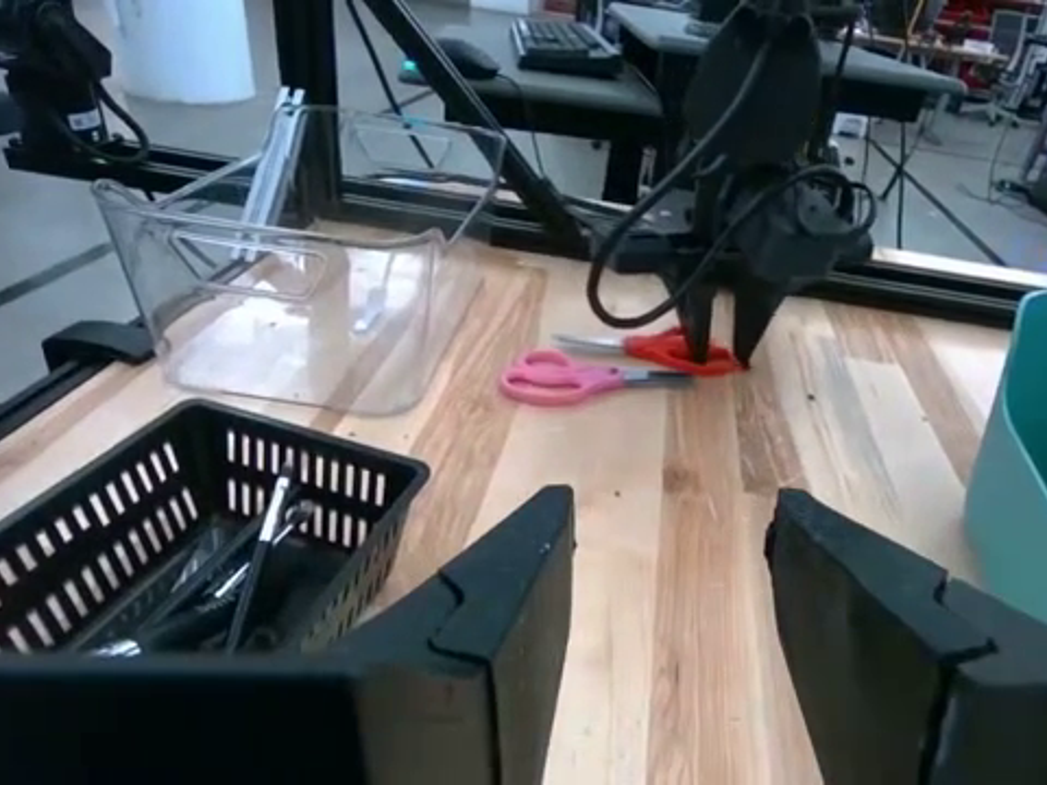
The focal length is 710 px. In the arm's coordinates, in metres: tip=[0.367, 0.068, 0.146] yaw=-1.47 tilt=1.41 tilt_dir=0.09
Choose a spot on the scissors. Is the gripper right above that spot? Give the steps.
Scissors: at (624, 365)
Spot straight below the gripper: below the image
Error right in the image ≈ 0.020 m
Error up in the image ≈ 0.341 m
Image right, in the arm's axes = (cos(yaw), sin(yaw)) = (cos(-1.47), sin(-1.47)) = (0.101, -0.995)
Image up, in the arm's axes = (-sin(yaw), cos(yaw)) = (0.995, 0.101)
Move = error right × image right + error up × image up = 0.020 × (0.101, -0.995) + 0.341 × (0.995, 0.101) = (0.341, 0.015) m
New position = tip + move = (0.367, 0.068) + (0.341, 0.015) = (0.708, 0.083) m
Length of the move = √(0.341² + 0.015²) = 0.341 m
Lined up (within 0.02 m)? 0.341 ≥ 0.02, so no
